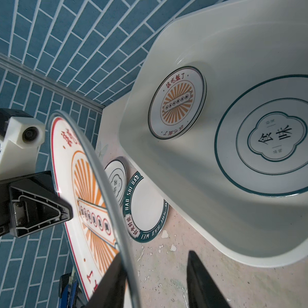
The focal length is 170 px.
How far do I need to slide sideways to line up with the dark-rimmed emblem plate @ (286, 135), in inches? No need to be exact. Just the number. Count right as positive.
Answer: +8
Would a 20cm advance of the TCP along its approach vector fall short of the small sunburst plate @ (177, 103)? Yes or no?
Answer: yes
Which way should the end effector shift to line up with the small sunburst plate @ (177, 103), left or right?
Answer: right
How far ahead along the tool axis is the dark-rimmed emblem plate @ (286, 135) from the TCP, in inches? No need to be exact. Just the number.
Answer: 7
